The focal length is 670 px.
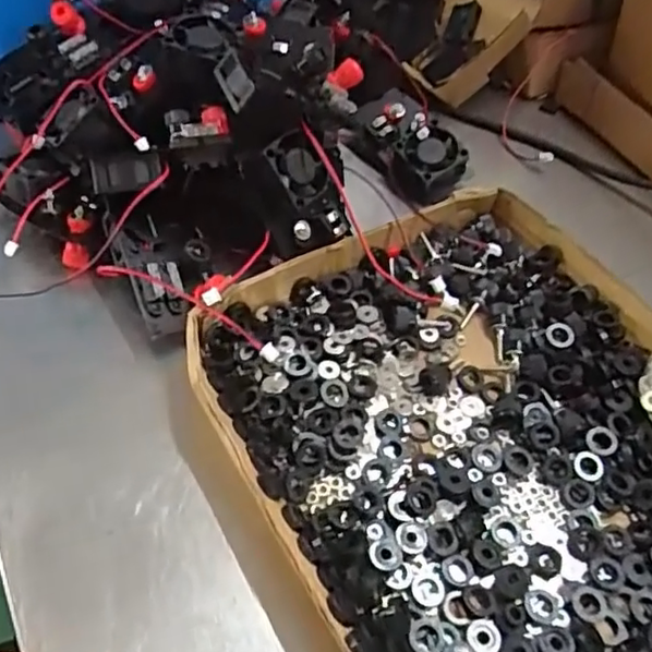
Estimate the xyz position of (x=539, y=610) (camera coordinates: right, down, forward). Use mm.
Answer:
(96, 128, 303)

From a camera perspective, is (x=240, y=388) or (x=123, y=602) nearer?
(x=123, y=602)

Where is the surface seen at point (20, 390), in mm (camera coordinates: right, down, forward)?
(-165, 35, 364)

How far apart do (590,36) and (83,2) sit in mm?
376

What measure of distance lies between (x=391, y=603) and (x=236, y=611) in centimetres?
7.0

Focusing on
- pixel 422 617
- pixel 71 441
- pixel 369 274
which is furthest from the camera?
pixel 369 274

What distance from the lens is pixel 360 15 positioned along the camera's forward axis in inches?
22.46

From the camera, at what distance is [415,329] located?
392 mm

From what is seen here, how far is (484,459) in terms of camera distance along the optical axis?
34.6 cm

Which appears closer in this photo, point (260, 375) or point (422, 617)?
point (422, 617)

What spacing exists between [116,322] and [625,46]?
16.41 inches

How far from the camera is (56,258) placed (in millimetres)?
427

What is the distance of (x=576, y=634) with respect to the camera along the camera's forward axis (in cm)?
29.4

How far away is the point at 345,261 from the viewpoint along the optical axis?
15.96 inches

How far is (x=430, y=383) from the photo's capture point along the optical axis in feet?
1.198

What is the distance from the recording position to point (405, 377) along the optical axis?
375 millimetres

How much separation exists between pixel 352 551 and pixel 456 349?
0.466 feet

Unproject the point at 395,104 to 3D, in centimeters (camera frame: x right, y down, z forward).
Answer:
(5.0, -15.9, 48.4)

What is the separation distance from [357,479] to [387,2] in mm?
415

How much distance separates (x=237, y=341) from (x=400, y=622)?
16.2 cm

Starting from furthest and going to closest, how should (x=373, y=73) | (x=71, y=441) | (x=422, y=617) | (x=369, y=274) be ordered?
(x=373, y=73)
(x=369, y=274)
(x=71, y=441)
(x=422, y=617)

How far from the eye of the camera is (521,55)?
20.80 inches

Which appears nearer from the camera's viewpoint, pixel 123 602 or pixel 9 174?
pixel 123 602
